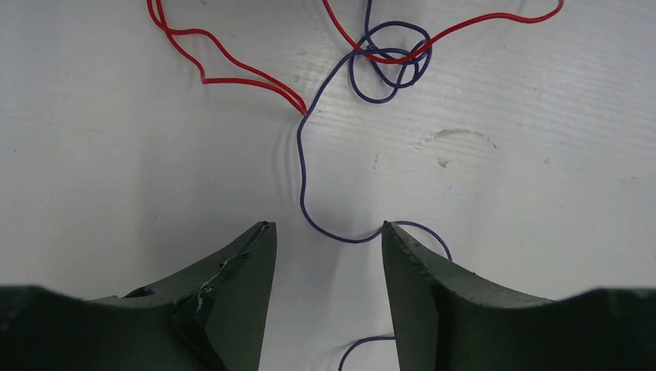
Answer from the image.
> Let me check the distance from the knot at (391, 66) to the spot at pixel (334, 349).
6.5 inches
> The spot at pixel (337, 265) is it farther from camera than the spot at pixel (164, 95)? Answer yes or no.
yes
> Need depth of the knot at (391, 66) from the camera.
6.4 inches
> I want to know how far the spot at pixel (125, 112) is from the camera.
6.1 inches
